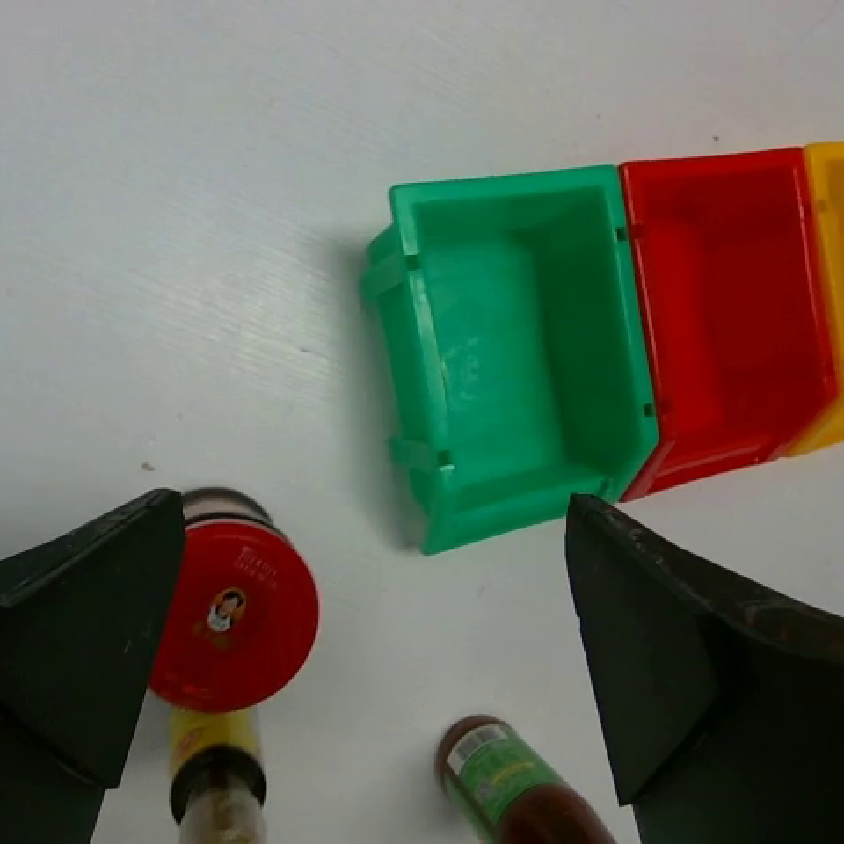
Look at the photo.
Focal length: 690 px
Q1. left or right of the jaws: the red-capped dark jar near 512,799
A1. right

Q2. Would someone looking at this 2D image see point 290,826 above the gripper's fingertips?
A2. no

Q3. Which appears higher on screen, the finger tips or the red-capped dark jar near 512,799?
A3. the finger tips

